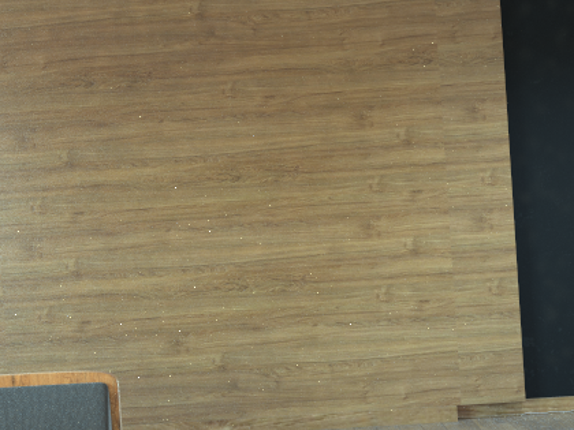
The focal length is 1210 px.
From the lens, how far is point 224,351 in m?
7.88

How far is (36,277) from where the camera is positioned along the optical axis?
25.8ft

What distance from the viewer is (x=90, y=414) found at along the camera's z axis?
7.92 ft

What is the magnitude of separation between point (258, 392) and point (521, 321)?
1.78 m

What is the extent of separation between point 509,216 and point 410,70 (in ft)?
3.75

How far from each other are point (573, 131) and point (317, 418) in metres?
2.52

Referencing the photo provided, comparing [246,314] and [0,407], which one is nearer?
[0,407]

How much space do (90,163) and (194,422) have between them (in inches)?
71.7

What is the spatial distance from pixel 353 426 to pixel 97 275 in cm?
193

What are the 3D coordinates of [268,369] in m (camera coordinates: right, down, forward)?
(-0.12, 1.01, 7.89)

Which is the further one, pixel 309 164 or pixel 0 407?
pixel 309 164

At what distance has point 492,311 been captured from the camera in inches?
312

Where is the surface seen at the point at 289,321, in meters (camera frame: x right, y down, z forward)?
(0.01, 0.69, 7.89)

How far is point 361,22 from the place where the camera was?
7903 mm

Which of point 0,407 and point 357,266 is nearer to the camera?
point 0,407

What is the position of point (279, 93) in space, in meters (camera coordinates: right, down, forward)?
(-0.05, -0.79, 7.89)

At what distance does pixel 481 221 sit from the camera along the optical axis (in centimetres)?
792

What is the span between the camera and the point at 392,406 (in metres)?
7.90

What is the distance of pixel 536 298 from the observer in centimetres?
803

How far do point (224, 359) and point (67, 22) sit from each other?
7.98ft

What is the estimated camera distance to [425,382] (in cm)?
791
